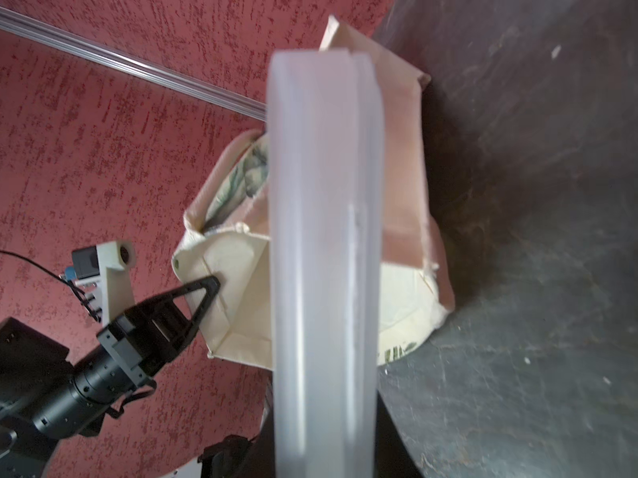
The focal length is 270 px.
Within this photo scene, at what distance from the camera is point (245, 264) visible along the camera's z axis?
31.8 cm

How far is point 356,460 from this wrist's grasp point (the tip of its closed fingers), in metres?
0.040

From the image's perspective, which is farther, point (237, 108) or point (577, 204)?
point (237, 108)

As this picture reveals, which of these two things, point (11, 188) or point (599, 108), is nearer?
point (599, 108)

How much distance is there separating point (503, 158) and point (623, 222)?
8.9 cm

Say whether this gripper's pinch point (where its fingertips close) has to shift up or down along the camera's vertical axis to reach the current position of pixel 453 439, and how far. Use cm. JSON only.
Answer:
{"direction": "down", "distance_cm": 10.0}

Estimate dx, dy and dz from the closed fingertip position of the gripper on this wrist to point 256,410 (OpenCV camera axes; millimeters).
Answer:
(-176, 402, 669)

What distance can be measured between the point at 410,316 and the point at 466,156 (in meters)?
0.151

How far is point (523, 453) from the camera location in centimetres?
16.7

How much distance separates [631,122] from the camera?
144 millimetres

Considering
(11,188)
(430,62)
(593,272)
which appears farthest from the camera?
(11,188)

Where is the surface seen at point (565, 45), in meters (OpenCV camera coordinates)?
(0.173, -0.127, 0.182)

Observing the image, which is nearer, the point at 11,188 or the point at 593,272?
the point at 593,272

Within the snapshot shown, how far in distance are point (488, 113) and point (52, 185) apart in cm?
88.5

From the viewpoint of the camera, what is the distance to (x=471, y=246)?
0.226m

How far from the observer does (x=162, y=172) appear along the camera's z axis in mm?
731

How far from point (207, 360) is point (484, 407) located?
707 mm

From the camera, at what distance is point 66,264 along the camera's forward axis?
25.20 inches

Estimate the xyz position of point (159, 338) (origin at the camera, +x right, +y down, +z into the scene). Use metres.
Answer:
(-0.165, 0.096, 0.282)

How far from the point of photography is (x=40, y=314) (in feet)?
2.025

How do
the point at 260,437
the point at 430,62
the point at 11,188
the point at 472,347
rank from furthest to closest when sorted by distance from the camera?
the point at 11,188, the point at 430,62, the point at 472,347, the point at 260,437

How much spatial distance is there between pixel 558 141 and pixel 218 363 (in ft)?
2.643

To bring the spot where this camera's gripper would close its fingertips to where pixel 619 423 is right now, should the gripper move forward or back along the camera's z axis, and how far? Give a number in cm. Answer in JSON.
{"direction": "forward", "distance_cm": 3.6}

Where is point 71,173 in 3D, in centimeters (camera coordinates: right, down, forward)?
(-60.2, -15.0, 65.9)

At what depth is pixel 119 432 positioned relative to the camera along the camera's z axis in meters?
0.651

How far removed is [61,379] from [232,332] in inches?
6.41

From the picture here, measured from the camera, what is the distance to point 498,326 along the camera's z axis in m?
0.195
